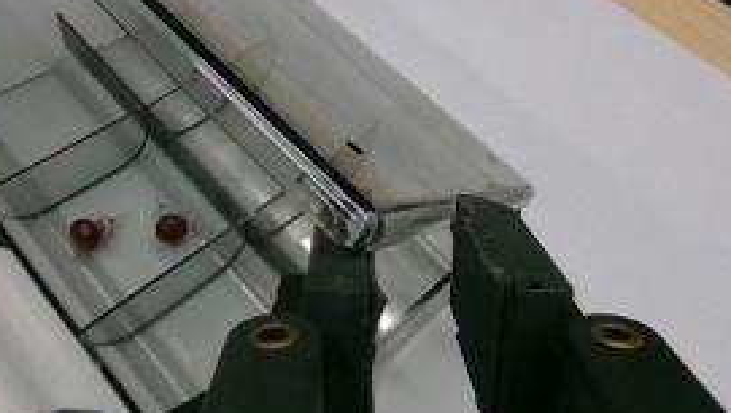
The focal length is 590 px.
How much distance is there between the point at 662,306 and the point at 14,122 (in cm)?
26.1

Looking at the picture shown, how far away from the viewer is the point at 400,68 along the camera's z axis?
0.274m

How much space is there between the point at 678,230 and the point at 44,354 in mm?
245

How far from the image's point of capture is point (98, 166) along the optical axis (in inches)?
8.31

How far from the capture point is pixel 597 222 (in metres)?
0.244

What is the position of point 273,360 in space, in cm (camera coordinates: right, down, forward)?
(-1.0, 1.7, 6.5)

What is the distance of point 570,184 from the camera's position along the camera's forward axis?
0.252 metres

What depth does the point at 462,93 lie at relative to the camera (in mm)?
271

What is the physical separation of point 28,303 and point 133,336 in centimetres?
3.7

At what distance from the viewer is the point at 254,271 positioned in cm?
20.7

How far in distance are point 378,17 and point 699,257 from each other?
18.1 centimetres

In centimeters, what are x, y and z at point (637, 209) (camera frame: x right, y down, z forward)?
(11.7, 0.1, 25.1)

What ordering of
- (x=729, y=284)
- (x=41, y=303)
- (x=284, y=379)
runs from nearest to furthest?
(x=284, y=379)
(x=41, y=303)
(x=729, y=284)

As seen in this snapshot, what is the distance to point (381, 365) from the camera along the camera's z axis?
0.199m

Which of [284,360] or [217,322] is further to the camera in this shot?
[217,322]

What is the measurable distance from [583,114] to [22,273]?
241 mm

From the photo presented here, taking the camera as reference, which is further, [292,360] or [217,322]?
[217,322]

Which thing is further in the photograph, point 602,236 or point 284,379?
point 602,236

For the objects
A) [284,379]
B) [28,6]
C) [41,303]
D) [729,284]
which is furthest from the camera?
[729,284]

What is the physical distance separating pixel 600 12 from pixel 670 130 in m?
0.082

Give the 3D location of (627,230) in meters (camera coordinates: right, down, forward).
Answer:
(0.109, 0.010, 0.244)

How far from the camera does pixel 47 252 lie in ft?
0.657

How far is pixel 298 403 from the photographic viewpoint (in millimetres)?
59
